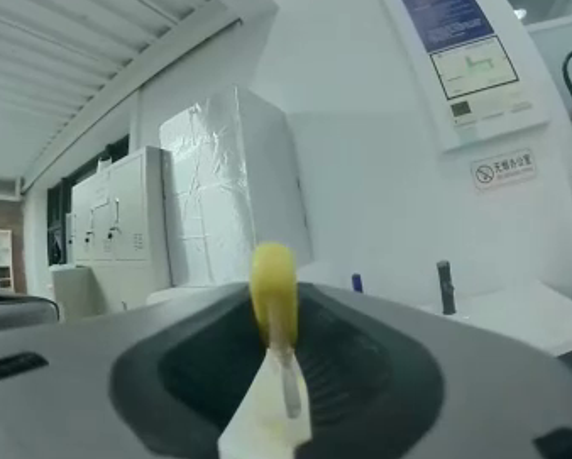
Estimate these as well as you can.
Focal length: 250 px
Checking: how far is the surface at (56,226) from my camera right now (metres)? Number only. 3.466
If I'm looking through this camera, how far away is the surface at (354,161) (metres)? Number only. 0.997
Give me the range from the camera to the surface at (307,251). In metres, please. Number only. 1.055
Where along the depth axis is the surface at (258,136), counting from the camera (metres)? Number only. 0.855
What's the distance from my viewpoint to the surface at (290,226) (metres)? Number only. 0.964
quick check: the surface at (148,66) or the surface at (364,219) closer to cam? surface at (364,219)
